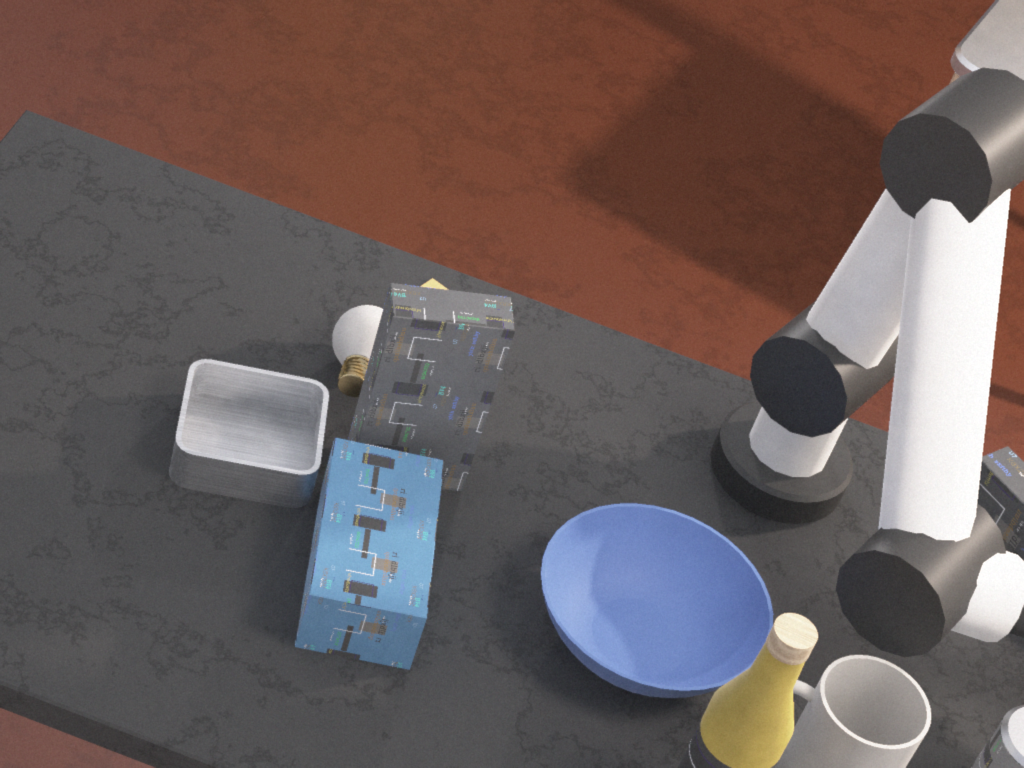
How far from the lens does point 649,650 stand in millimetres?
1699

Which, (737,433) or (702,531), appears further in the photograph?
(737,433)

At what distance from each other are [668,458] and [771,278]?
4.986ft

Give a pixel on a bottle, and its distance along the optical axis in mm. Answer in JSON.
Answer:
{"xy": [755, 704], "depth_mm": 1463}

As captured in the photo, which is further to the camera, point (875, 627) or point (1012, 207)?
point (1012, 207)

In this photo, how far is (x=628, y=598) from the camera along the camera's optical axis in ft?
5.686

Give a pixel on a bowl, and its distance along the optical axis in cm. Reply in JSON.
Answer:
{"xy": [654, 600], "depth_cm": 173.7}

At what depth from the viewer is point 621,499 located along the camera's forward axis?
5.960 ft

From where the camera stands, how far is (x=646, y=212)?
3.388 meters

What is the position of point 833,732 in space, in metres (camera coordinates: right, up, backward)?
(0.230, -0.249, -1.562)

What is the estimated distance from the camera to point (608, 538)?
1.735 metres

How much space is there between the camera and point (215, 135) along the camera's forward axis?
326.9cm

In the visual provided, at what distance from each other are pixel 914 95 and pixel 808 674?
2.259 m

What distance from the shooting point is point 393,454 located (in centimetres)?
170.2

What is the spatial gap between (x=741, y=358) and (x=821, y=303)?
4.777 feet

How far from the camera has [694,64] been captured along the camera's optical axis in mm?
3716

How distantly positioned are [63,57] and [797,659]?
7.151ft

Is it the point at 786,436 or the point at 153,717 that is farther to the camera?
the point at 786,436

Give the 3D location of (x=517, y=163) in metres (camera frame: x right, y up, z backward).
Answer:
(0.009, 0.343, -3.398)
